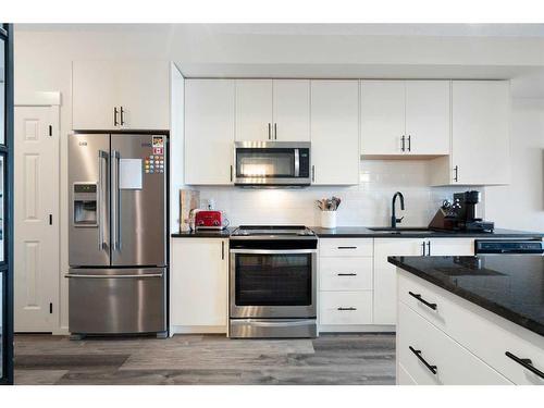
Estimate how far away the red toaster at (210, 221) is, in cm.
295.9
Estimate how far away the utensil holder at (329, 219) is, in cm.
319.9
